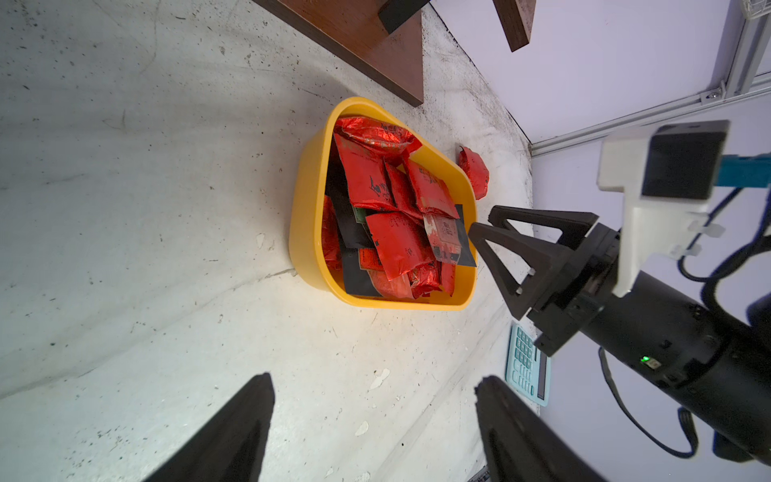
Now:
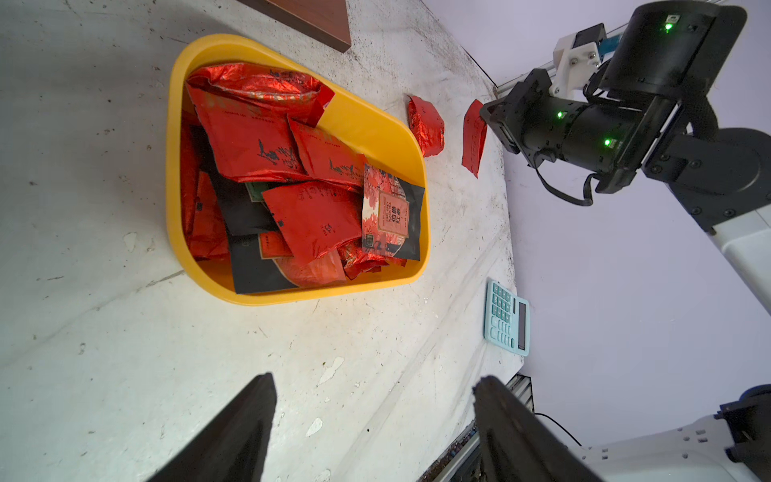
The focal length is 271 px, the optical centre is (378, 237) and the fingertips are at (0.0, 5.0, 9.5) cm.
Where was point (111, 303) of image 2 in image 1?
[242, 286]
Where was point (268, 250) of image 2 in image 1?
[363, 262]
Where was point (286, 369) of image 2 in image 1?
[348, 369]
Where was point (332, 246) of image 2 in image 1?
[412, 267]
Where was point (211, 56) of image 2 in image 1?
[346, 110]
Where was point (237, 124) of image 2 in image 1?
[357, 162]
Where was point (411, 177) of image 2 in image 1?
[463, 217]
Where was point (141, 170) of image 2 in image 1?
[274, 186]
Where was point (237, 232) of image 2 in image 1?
[348, 245]
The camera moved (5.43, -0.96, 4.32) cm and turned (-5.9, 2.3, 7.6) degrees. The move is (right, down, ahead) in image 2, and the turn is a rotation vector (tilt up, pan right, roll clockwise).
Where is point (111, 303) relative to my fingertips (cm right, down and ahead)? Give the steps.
Match in image 1: (242, 286)
Lens distortion: small
Corrected for the turn = (242, 286) rotated by (5.9, -2.3, -7.6) degrees = (236, 277)
Disparity in x = 236 − 111 = 125 px
Pixels from centre = 236 − 378 = -142 px
Depth = (focal length × move right − pixels from centre × move ahead) ÷ disparity = (271 × 5.43 − (-142) × 4.32) ÷ 125 = (1471.53 − (-613.44)) ÷ 125 = 2084.97 ÷ 125 = 16.7 cm
Right of the camera ≈ -16.5 cm
Down from the camera ≈ 3.8 cm
From the fingertips = (right, down, depth) − fingertips = (-16.5, 3.8, 16.7) − (0.0, 5.0, 9.5) = (-16.5, -1.2, 7.2) cm
Between the fingers? no
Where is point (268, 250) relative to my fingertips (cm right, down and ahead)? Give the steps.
Match in image 1: (363, 262)
Lens distortion: small
Corrected for the turn = (363, 262) rotated by (5.9, -2.3, -7.6) degrees = (354, 237)
Disparity in x = 354 − 268 = 86 px
Pixels from centre = 354 − 378 = -24 px
Depth = (focal length × move right − pixels from centre × move ahead) ÷ disparity = (271 × 5.43 − (-24) × 4.32) ÷ 86 = (1471.53 − (-103.68)) ÷ 86 = 1575.21 ÷ 86 = 18.3 cm
Right of the camera = (x − centre x) × depth ÷ focal length = (268 − 378) × 18.3 ÷ 271 = -7.4 cm
Down from the camera = (y − centre y) × depth ÷ focal length = (250 − 237) × 18.3 ÷ 271 = 0.9 cm
From the fingertips = (right, down, depth) − fingertips = (-7.4, 0.9, 18.3) − (0.0, 5.0, 9.5) = (-7.4, -4.1, 8.8) cm
Between the fingers? no
